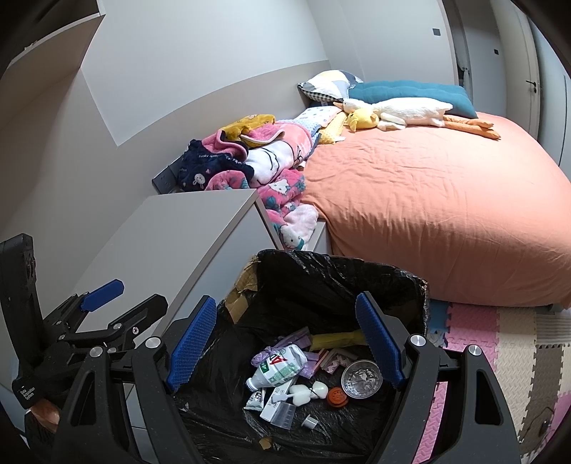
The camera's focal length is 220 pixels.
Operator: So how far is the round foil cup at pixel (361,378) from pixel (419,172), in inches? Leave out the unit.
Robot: 31.5
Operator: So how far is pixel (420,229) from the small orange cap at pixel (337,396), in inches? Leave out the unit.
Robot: 22.1
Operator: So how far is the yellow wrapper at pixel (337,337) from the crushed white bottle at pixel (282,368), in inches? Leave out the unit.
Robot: 5.3
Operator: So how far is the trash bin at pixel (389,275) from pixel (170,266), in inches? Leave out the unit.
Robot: 13.8
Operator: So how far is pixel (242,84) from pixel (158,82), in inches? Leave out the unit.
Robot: 20.5
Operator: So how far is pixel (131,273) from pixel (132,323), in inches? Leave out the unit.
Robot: 12.8
